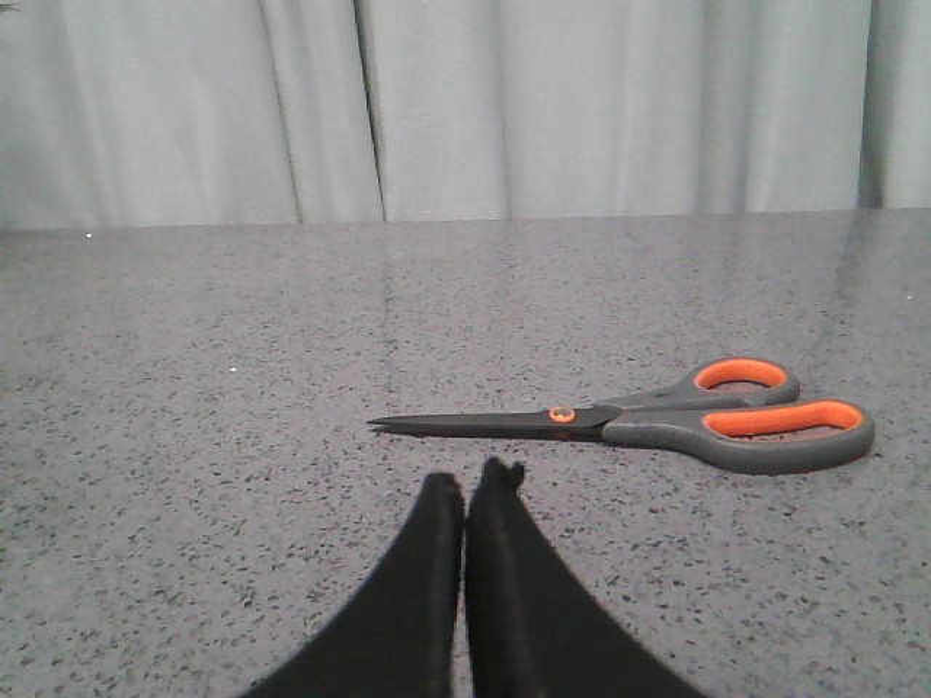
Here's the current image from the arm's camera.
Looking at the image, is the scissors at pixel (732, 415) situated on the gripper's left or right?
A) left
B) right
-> B)
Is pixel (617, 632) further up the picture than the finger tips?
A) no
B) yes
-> A)
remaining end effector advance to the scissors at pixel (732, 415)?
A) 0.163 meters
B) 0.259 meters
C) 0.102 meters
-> A)
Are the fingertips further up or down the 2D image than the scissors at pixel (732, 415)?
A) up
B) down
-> B)
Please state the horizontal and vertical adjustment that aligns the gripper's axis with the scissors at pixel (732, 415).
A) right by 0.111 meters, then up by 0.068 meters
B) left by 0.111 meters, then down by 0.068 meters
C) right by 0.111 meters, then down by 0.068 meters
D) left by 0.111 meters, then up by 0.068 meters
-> C)
